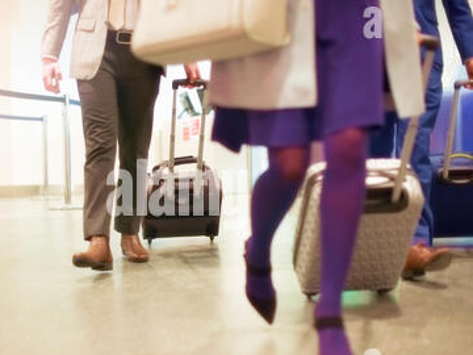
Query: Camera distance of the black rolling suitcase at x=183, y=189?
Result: 3.72 m.
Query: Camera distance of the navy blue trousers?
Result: 3.12 m.
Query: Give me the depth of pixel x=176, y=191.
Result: 3.72 m.
